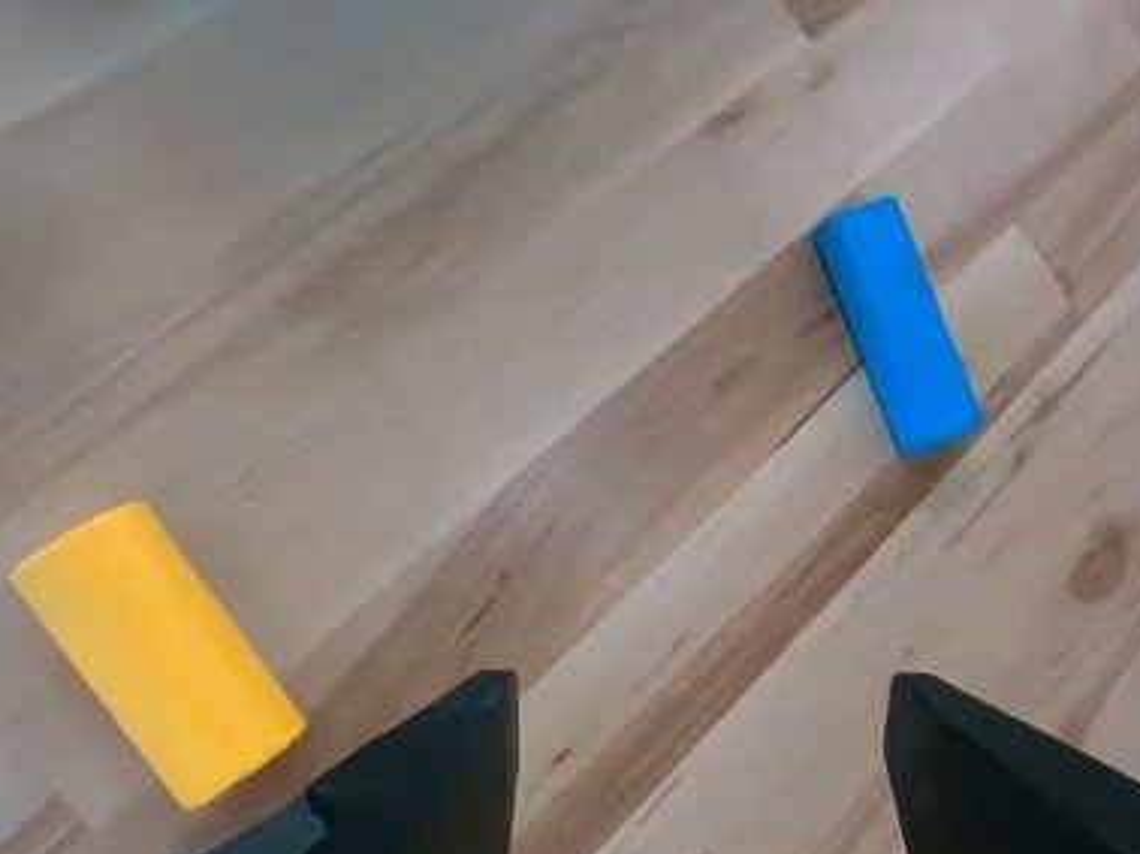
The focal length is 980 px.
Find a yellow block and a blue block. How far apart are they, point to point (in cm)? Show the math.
Yellow block: pixel (146, 632), depth ≈ 19.8 cm
Blue block: pixel (870, 251), depth ≈ 29.1 cm
Gap in the image plane ≈ 20.0 cm
Depth gap = 29.1 - 19.8 = 9.3 cm
Total distance = sqrt(gap in the image plane^2 + depth gap^2) = sqrt(20.0^2 + 9.3^2) = 22.1 cm
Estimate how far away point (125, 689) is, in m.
0.197
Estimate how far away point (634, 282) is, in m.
0.276
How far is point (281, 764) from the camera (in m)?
0.229
